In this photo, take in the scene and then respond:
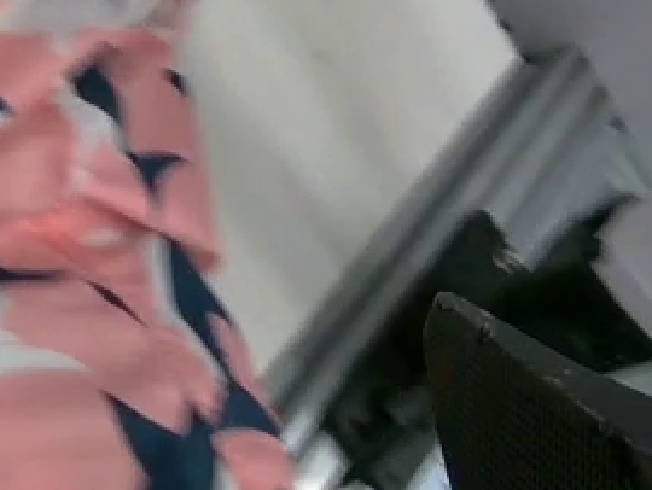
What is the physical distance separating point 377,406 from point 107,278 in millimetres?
214

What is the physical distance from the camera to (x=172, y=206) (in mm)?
425

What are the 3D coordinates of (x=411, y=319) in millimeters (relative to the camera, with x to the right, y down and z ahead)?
(48, 44, 576)

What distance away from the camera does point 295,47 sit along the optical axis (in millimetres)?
566

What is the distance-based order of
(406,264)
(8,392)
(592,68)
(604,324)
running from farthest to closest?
(592,68) > (406,264) > (604,324) > (8,392)

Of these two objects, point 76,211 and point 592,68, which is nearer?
point 76,211

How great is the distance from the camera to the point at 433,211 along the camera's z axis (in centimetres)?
62.8

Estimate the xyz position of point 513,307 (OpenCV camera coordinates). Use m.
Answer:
(0.094, 0.032, 0.515)

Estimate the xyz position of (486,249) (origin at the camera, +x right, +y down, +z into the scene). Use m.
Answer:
(0.100, 0.002, 0.634)

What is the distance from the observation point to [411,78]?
638 mm

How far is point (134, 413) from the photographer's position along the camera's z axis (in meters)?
0.346

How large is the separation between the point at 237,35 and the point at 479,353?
0.433 m

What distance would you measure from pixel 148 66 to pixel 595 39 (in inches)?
17.50

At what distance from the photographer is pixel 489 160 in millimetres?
675

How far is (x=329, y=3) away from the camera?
594mm

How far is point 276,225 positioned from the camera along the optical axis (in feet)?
1.742

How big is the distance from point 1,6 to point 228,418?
190 mm

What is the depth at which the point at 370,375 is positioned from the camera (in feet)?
1.792

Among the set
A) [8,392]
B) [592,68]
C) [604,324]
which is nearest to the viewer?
[8,392]

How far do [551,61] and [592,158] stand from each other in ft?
0.267

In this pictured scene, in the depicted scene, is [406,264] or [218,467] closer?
[218,467]

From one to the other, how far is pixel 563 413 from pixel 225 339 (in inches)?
12.24

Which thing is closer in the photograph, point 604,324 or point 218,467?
point 218,467
